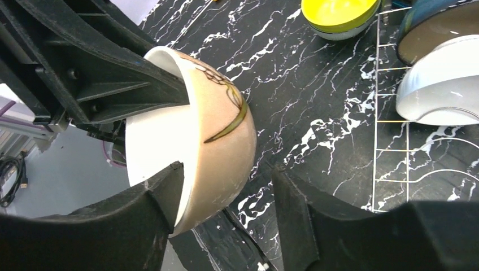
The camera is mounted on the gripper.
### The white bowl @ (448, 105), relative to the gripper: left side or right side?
Right.

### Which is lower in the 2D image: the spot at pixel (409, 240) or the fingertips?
The spot at pixel (409, 240).

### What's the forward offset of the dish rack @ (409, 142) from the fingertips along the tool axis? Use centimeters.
12.8 centimeters.

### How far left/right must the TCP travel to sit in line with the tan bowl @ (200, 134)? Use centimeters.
Left 1.0 centimeters.

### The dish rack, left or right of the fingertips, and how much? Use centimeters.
Right 24.7 centimeters.

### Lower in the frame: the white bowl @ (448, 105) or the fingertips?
The fingertips.

